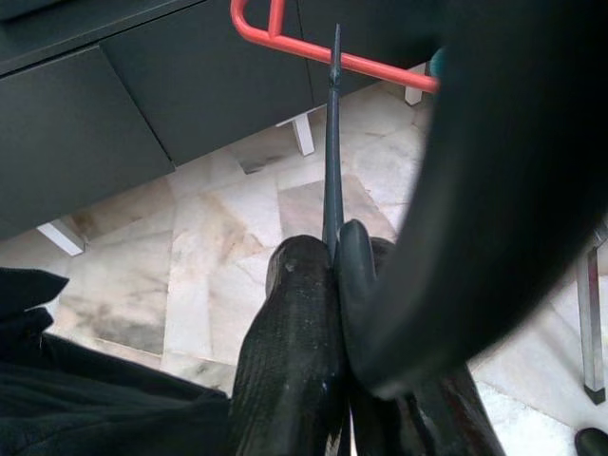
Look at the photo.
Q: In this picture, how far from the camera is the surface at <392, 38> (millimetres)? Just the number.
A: 896
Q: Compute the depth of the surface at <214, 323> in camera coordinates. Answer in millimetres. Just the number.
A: 916
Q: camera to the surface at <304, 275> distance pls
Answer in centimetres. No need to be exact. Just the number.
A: 7
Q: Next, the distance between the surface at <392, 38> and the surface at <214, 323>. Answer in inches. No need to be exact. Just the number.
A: 31
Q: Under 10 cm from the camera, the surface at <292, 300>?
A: yep
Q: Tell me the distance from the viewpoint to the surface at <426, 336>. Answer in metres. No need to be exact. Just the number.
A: 0.06
